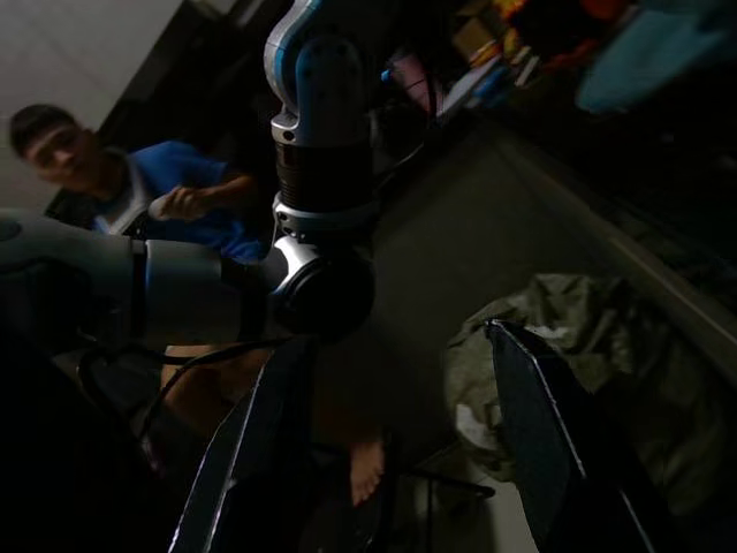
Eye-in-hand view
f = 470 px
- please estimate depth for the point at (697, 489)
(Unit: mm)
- ~835 mm
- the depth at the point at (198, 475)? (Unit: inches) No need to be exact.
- ~3 in
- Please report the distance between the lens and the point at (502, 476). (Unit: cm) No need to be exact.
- ~98 cm
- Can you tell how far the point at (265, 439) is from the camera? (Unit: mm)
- ~72 mm
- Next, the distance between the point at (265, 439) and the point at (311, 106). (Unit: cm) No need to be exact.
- ~23 cm
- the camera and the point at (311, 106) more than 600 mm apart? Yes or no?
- no
